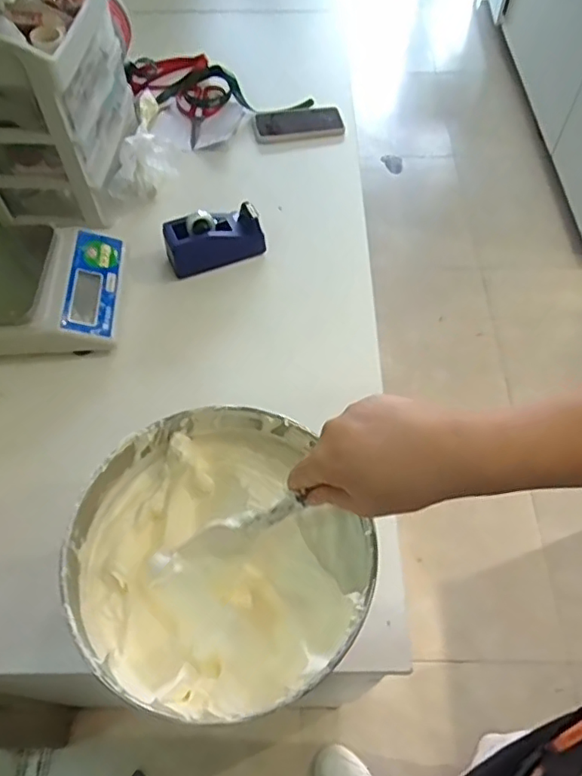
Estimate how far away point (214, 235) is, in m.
0.865
